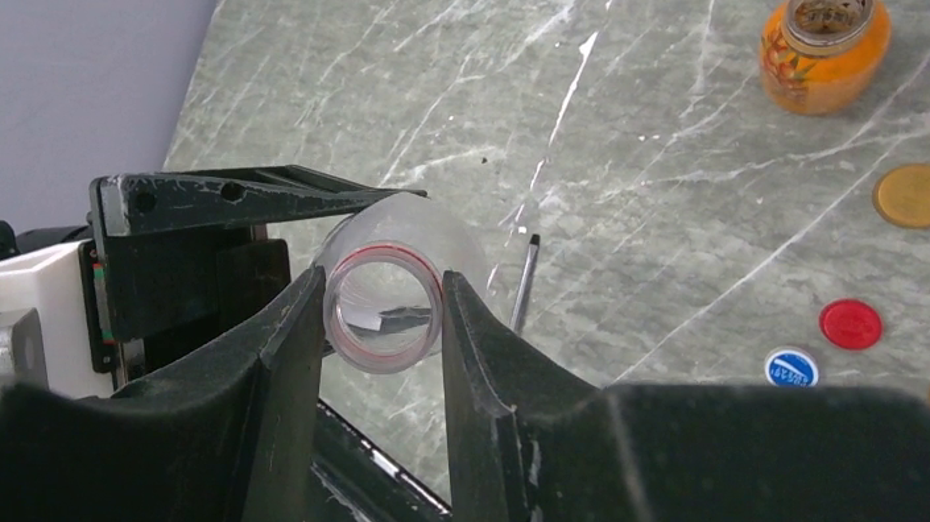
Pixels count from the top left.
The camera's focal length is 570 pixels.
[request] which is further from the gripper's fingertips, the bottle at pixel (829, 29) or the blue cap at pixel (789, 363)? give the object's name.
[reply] the blue cap
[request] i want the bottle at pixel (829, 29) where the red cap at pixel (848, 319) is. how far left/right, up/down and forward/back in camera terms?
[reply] right 5.9 cm, down 16.4 cm, forward 6.2 cm
